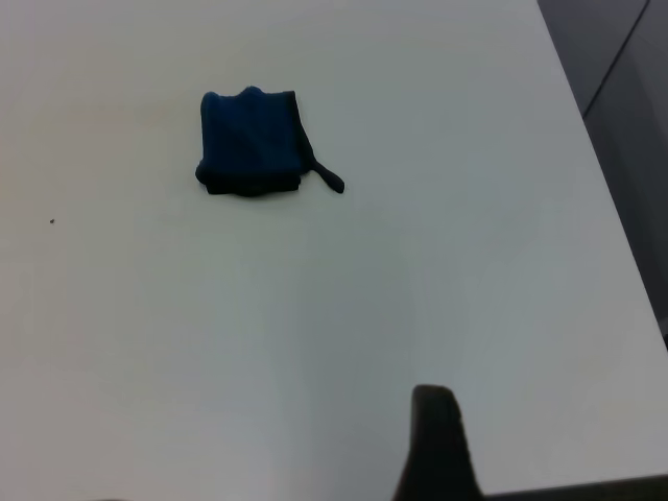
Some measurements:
Operator: Need depth of pixel x=663, y=142 from the camera.
Robot: 80.7 cm
Operator: In the actual world, pixel x=151, y=164 is how far from pixel x=263, y=334?
Robot: 20.1 cm
Operator: Based on this photo, what's the distance between pixel x=97, y=167 and pixel x=567, y=43?
Robot: 69.0 cm
Operator: Which is at a greater distance from the camera, pixel x=151, y=164 or pixel x=567, y=43?
Robot: pixel x=567, y=43
Operator: Give me the range from the camera to pixel x=263, y=334.
Robot: 52.6 cm
Operator: Pixel x=391, y=229 — depth?
Robot: 57.8 cm
Operator: Please report the distance between the lens and pixel x=541, y=283.
Robot: 56.1 cm
